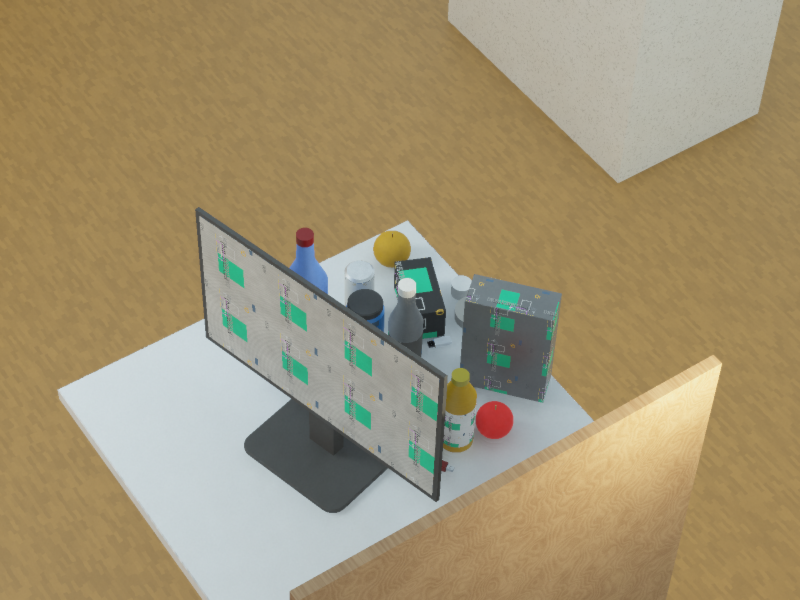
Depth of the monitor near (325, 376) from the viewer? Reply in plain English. It's about 308 cm away.
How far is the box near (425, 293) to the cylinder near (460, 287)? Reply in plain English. roughly 10 cm
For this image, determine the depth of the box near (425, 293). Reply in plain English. Its depth is about 341 cm.
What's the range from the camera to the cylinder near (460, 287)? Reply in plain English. Around 348 cm.
